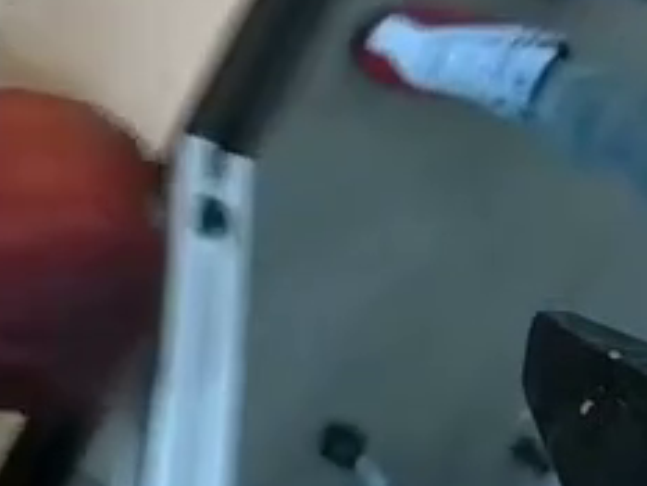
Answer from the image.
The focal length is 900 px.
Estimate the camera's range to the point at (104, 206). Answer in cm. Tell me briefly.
Roughly 15.8 cm.
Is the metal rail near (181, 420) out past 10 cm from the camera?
Yes
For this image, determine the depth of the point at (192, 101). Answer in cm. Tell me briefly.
I'd estimate 22.1 cm.
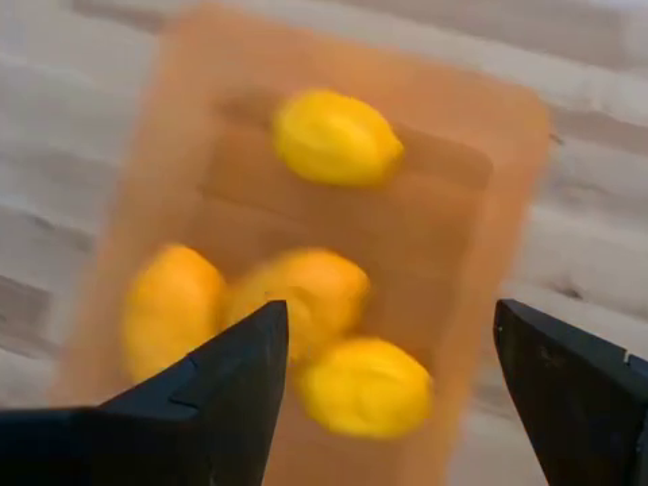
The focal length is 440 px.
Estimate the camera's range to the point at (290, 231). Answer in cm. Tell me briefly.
Roughly 26.9 cm.
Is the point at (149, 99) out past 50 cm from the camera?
No
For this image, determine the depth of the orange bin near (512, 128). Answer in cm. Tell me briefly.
I'd estimate 24.9 cm.
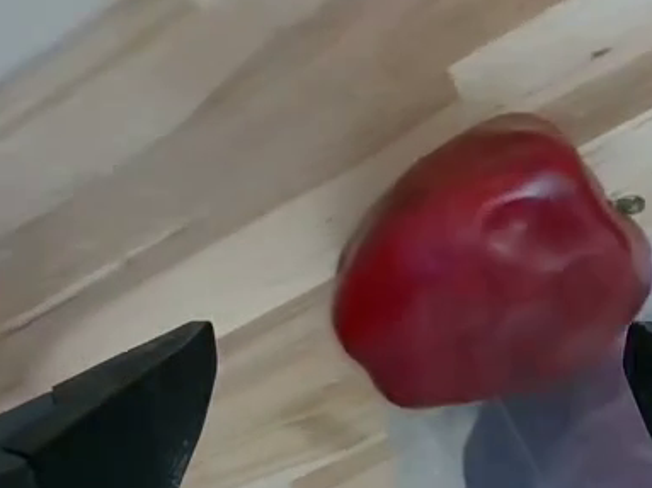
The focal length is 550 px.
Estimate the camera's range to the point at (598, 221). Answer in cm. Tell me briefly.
Roughly 11.7 cm.
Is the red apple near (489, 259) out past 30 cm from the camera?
No
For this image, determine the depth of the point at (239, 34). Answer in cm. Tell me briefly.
I'd estimate 14.3 cm.
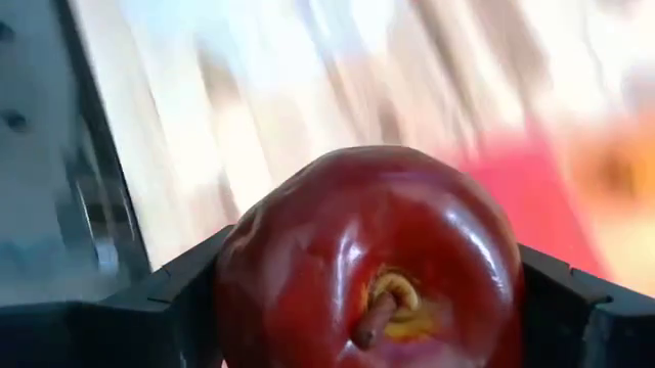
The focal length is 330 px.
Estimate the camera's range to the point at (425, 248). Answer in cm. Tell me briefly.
Roughly 6.6 cm.
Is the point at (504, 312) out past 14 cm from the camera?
No
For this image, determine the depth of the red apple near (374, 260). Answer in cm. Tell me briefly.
I'd estimate 6.4 cm.
